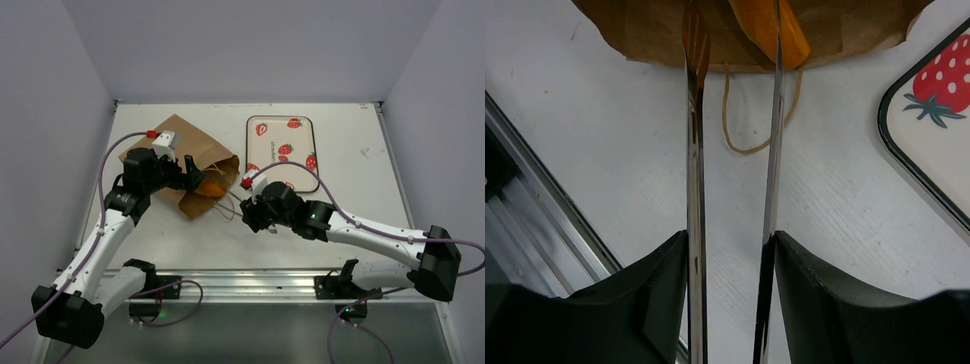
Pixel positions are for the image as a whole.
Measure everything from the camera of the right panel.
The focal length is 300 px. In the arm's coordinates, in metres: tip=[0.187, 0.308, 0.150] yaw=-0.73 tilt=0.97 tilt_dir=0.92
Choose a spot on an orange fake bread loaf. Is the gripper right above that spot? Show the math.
Orange fake bread loaf: at (750, 19)
Going straight down, the gripper lands at: (750, 217)
Error right in the image: about 0.006 m
Error up in the image: about 0.168 m
Image right, in the arm's axes = (cos(yaw), sin(yaw)) = (cos(-0.73), sin(-0.73)) = (0.745, -0.667)
Image up, in the arm's axes = (-sin(yaw), cos(yaw)) = (0.667, 0.745)
Move = error right * image right + error up * image up = 0.006 * (0.745, -0.667) + 0.168 * (0.667, 0.745) = (0.117, 0.121) m
Goal = tip + move = (0.187, 0.308) + (0.117, 0.121) = (0.304, 0.429) m
Distance to move = sqrt(0.117^2 + 0.121^2) = 0.168 m
Lined up (within 0.02 m)? 0.168 >= 0.02, so no
